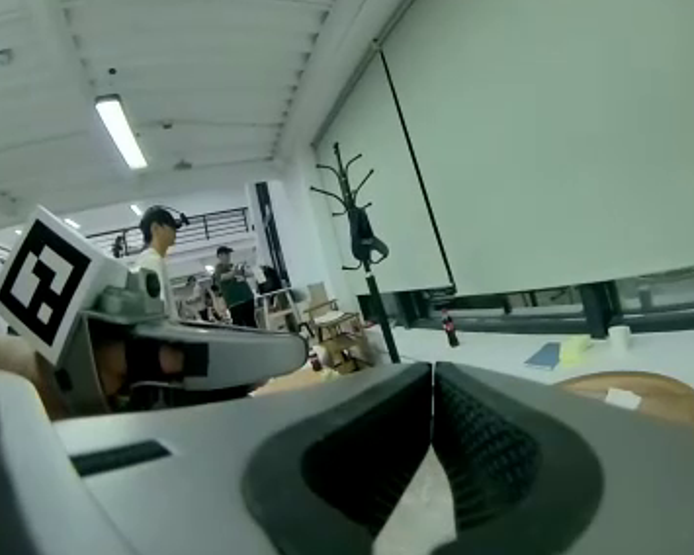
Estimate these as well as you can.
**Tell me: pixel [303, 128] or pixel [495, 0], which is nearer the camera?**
Pixel [495, 0]

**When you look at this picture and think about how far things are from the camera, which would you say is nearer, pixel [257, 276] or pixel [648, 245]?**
Pixel [648, 245]

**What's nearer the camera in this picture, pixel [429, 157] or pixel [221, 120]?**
Pixel [429, 157]

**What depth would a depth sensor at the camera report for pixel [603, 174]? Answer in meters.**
Around 0.76 m

